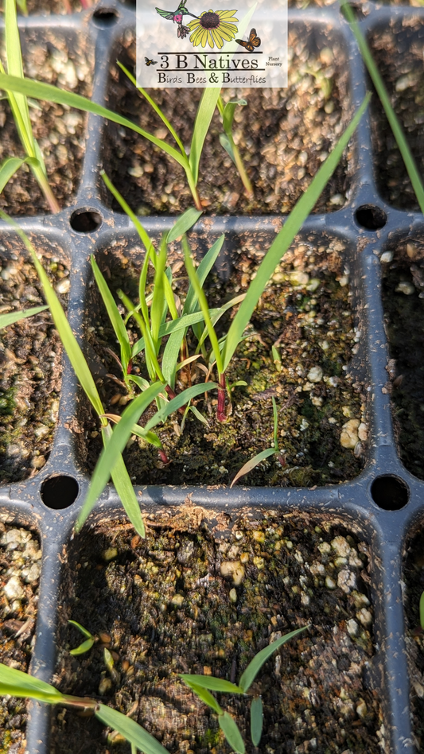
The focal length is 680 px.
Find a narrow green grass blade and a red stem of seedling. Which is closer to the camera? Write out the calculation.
Narrow green grass blade: at (287, 239), depth ≈ 8.3 cm
Red stem of seedling: at (221, 400), depth ≈ 11.7 cm
Comparison: 8.3 < 11.7
Answer: narrow green grass blade
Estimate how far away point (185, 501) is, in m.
0.111
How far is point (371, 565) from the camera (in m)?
0.109
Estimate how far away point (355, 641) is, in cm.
10.5
